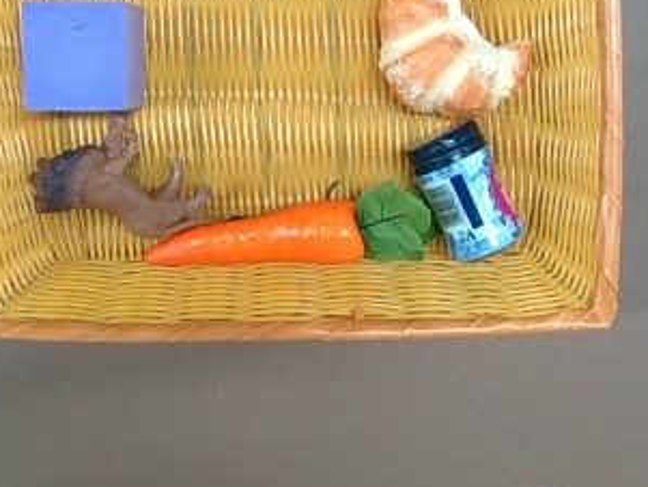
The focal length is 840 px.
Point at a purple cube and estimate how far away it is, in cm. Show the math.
Location: (82, 50)
Opposite edges: (22, 56), (145, 56)
Apparent span = 145 - 22 = 123 px
True span: about 6.8 cm
Distance = focal length * true span / apparent span = 840 * 6.8 / 123 = 46.4 cm
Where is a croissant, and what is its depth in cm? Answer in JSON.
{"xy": [448, 39], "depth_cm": 48.8}
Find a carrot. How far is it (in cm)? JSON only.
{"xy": [268, 238], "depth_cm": 52.0}
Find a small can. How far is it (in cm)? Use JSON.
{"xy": [463, 188], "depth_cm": 49.6}
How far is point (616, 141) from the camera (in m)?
0.481
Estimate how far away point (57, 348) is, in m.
0.566
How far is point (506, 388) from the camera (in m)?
0.564
